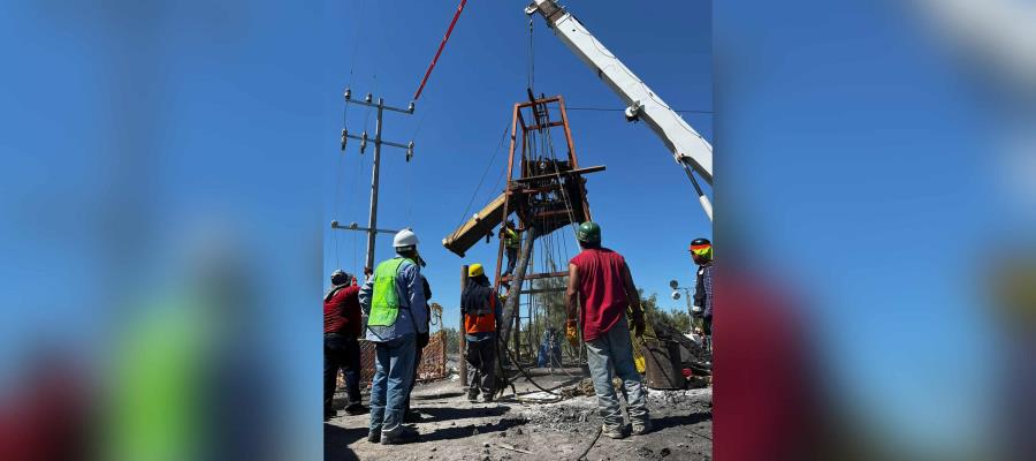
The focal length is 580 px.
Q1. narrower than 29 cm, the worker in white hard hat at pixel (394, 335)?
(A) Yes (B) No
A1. (B) No

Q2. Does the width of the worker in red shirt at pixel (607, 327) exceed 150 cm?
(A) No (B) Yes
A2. (A) No

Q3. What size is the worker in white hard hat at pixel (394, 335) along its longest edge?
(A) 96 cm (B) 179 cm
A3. (B) 179 cm

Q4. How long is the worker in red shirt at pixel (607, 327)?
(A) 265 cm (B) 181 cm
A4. (B) 181 cm

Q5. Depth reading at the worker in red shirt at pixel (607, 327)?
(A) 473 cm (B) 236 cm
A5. (A) 473 cm

